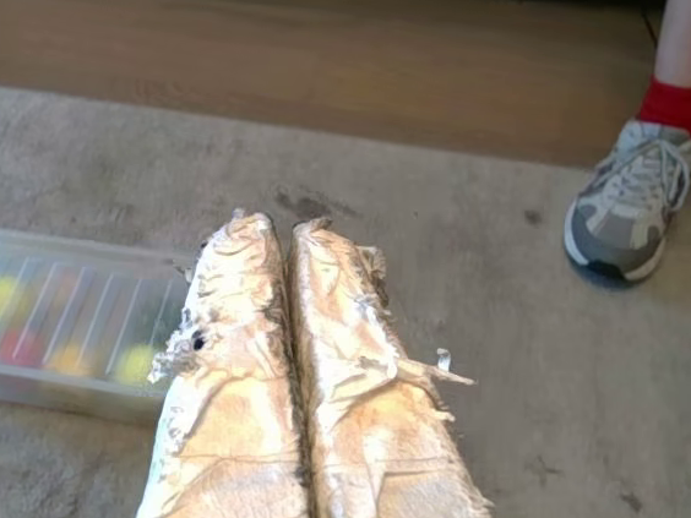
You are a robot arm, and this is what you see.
**what is the distance from camera to the spot at pixel (583,118) minus the distance to the spot at pixel (567,494)
[centimetres]**
41.7

**what is the distance from camera to the spot at pixel (438,81) minus the distance to the spot at pixel (488,350)
[centimetres]**
34.1

**what is the distance from camera to the spot at pixel (325,118) minus the distance to the spot at pixel (408,267)
[centimetres]**
18.4

